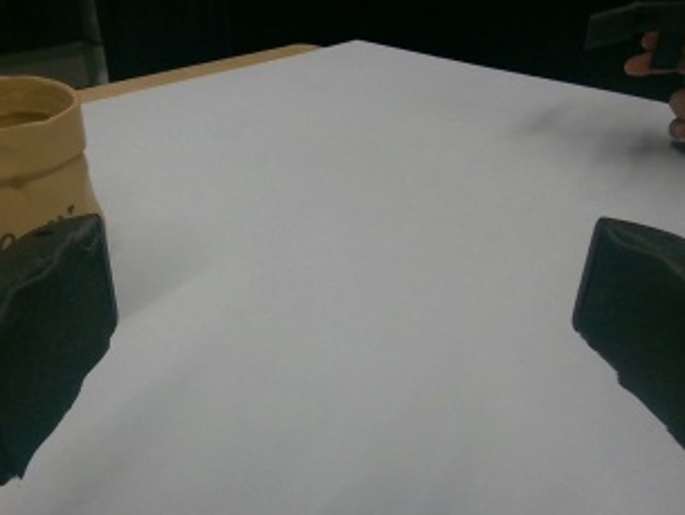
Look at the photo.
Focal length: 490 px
Looking through the camera, the surface at (286, 12) is about 143.4 cm away.
From where the picture was taken, the surface at (120, 381) is about 17.3 cm away.
In this photo, of the surface at (555, 246) and the surface at (580, 147), the more distant one is the surface at (580, 147).
The camera is separated from the surface at (409, 284) by 24.1 cm.
The depth at the surface at (483, 217) is 30.4 cm.
Relative to the camera, the surface at (531, 239) sits at a depth of 28.8 cm.
The distance separating the surface at (483, 217) and the surface at (531, 239) is roughly 3.1 cm.
